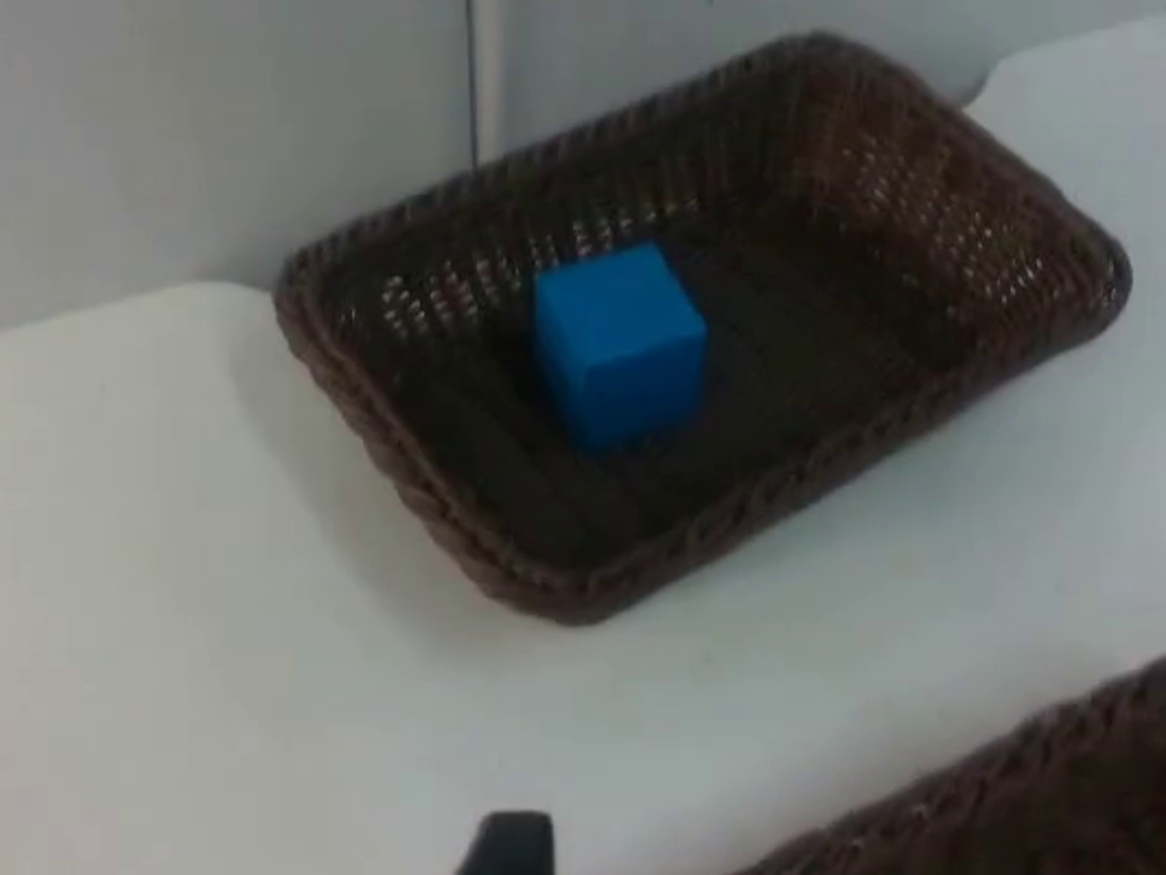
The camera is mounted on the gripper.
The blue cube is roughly 6.7 cm across.
